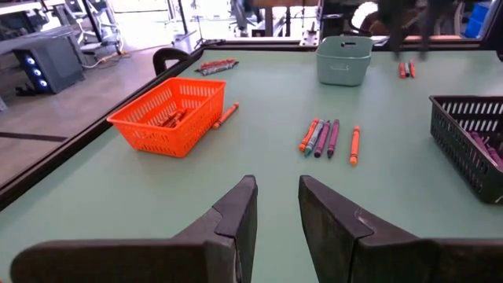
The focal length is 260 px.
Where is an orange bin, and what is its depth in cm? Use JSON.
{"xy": [194, 94], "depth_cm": 43.2}
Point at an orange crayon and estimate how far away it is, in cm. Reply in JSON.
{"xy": [302, 145], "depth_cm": 33.8}
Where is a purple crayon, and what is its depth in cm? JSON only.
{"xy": [324, 134], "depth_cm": 35.9}
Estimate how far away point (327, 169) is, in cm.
30.0
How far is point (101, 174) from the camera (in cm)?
32.0
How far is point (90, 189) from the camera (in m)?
0.297
